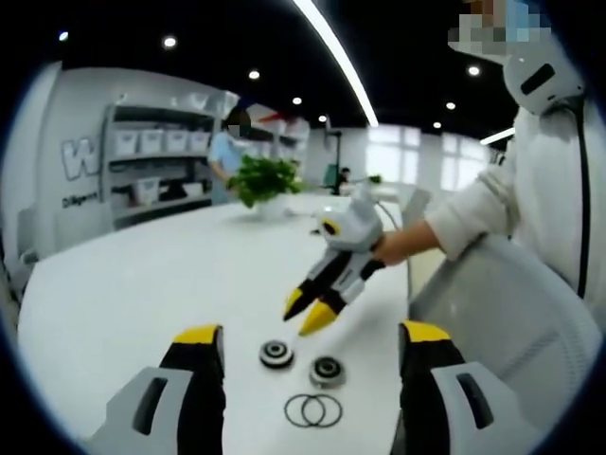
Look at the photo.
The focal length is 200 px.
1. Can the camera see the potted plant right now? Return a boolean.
True
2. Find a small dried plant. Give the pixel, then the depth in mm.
No small dried plant in view, so I can't say.
